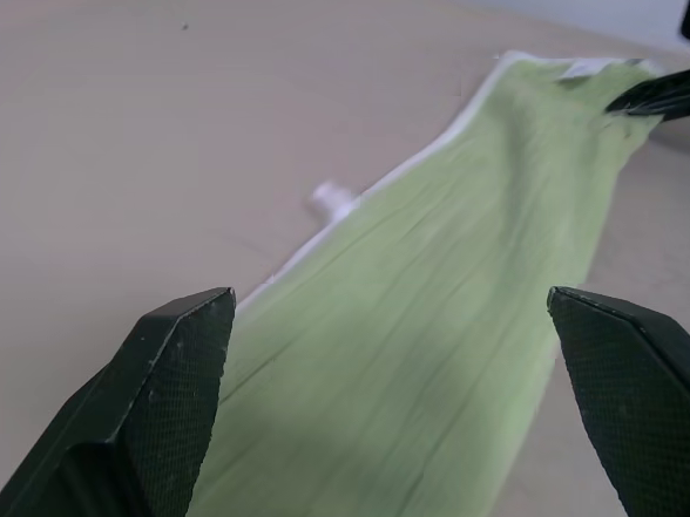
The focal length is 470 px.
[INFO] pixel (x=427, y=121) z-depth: 29.0 cm
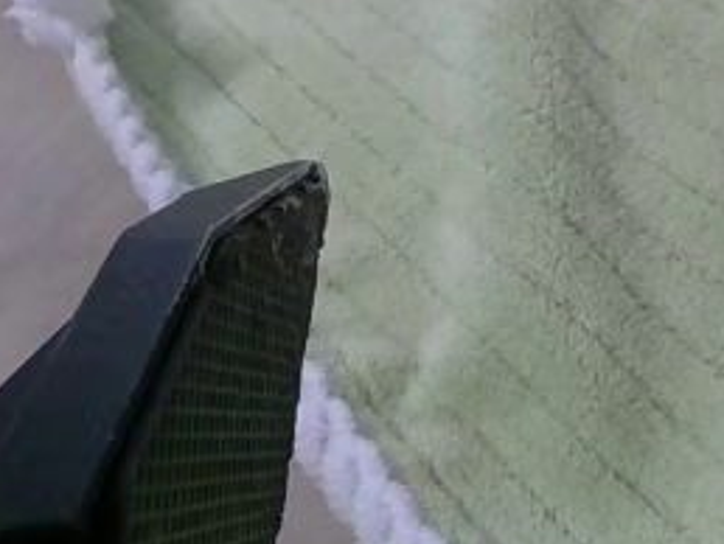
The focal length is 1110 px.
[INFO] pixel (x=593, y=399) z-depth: 16.0 cm
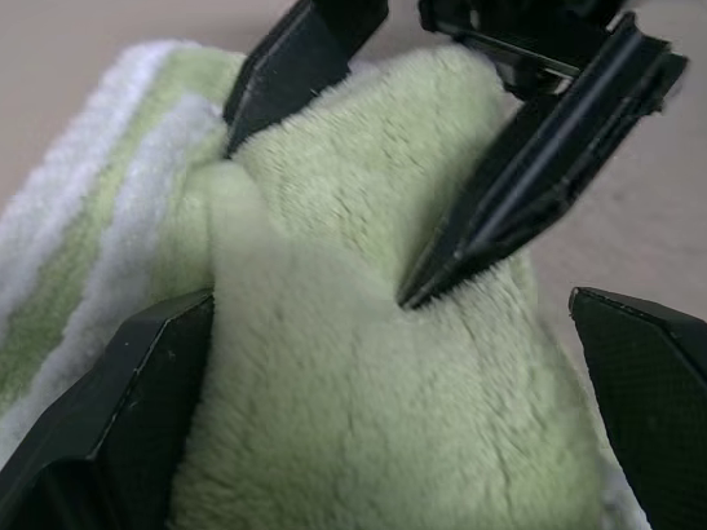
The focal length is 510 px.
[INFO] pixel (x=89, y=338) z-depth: 10.4 cm
